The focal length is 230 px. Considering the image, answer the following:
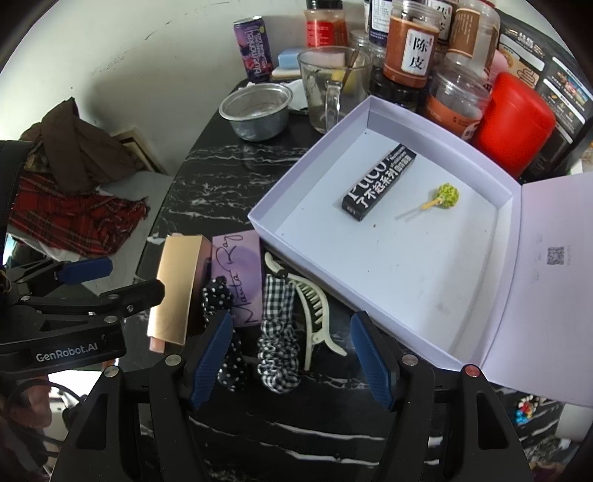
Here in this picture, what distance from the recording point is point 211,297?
173mm

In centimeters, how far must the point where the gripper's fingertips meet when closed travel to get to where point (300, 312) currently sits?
7.5

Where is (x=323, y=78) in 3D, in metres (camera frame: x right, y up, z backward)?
(0.033, 0.184, -0.188)

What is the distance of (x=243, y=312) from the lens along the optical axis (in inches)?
7.52

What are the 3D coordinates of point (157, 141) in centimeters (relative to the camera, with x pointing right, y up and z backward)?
(-46.6, 38.7, -62.5)

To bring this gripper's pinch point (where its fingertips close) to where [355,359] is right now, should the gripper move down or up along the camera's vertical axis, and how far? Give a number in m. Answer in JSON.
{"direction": "down", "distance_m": 0.056}

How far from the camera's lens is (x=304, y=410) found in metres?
0.168

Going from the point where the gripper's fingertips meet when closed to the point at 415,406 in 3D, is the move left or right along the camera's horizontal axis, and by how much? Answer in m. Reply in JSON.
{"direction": "right", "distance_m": 0.035}

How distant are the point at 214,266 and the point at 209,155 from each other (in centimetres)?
17.9

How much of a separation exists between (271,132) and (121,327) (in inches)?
10.73

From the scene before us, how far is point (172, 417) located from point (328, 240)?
0.195 metres

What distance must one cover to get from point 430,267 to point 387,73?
238mm

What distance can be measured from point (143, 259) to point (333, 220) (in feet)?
0.763

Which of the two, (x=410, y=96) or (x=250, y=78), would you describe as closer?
(x=410, y=96)

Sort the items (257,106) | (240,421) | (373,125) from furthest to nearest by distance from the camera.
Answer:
(257,106) > (373,125) > (240,421)

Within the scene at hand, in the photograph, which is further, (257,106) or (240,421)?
(257,106)

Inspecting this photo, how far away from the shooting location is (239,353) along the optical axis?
0.591 feet

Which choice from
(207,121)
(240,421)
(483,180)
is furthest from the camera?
(207,121)

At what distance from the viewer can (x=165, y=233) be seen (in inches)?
9.92

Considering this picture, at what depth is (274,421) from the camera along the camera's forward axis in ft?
0.544

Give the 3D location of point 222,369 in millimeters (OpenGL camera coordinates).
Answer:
(-58, -97, -168)

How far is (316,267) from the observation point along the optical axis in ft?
0.512

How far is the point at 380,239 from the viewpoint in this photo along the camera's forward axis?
213mm

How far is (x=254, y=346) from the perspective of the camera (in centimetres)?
19.5

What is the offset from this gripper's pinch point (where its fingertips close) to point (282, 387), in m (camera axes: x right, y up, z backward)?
(-0.009, -0.068, -0.026)

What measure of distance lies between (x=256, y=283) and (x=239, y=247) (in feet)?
0.131

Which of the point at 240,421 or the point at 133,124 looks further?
the point at 133,124
